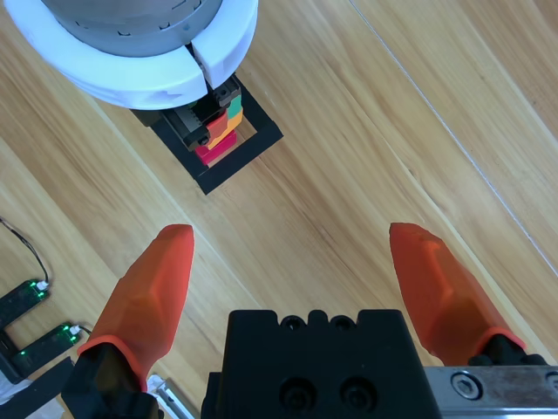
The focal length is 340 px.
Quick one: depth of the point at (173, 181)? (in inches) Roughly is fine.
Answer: 14 inches
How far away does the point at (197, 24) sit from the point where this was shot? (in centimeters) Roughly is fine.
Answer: 12 centimeters
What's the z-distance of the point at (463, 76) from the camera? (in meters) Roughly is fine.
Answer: 0.39 meters
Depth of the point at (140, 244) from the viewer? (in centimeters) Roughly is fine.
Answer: 34 centimeters
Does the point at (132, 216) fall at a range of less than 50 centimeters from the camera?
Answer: yes
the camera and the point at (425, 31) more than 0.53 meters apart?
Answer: no
